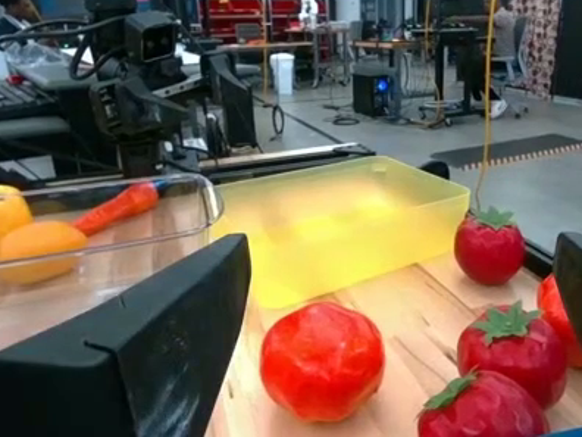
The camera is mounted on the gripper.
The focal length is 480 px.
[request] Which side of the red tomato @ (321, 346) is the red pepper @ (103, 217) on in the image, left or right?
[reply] Left
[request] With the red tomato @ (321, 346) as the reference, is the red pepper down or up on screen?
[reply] Up
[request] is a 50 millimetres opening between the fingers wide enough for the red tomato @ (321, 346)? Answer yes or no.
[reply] No
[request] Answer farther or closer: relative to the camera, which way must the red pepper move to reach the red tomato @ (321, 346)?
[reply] Closer
